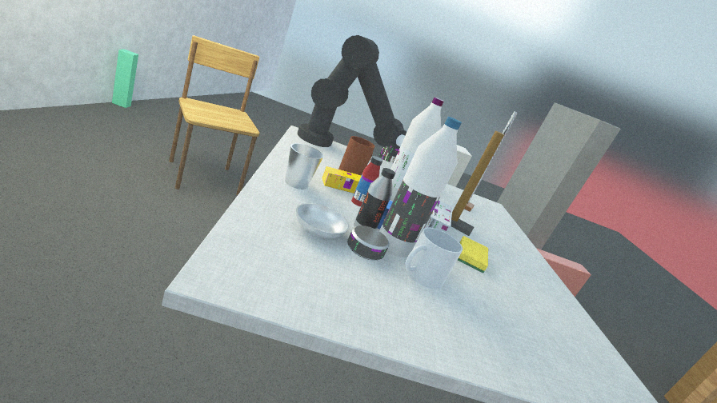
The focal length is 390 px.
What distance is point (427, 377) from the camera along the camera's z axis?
59.4cm

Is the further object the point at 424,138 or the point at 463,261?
the point at 424,138

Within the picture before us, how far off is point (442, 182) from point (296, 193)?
0.360 meters

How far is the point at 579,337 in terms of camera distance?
849mm

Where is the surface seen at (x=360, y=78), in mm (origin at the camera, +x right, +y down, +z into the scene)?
(7, -409, 1312)

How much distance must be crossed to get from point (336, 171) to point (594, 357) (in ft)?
2.387

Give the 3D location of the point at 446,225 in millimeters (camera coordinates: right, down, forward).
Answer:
(220, 61, 990)

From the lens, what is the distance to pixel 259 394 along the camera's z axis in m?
1.413

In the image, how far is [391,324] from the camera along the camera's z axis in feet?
2.138

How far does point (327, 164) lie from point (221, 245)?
60.8 centimetres

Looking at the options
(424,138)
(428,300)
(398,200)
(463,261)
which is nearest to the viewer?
(428,300)

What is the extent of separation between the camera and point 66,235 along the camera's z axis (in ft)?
5.731

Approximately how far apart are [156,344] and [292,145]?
38.89 inches

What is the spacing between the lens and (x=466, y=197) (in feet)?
3.702

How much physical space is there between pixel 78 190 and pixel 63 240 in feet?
1.459

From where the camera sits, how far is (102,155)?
2.452m

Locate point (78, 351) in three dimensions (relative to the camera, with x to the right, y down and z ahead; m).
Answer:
(-0.928, 0.498, 1.308)

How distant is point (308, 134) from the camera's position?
4.395 feet

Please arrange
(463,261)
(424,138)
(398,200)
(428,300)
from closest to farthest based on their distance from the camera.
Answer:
(428,300) → (398,200) → (463,261) → (424,138)

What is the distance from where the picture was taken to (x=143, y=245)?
6.154ft

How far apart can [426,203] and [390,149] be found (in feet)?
5.021

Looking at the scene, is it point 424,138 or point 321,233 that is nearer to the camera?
point 321,233
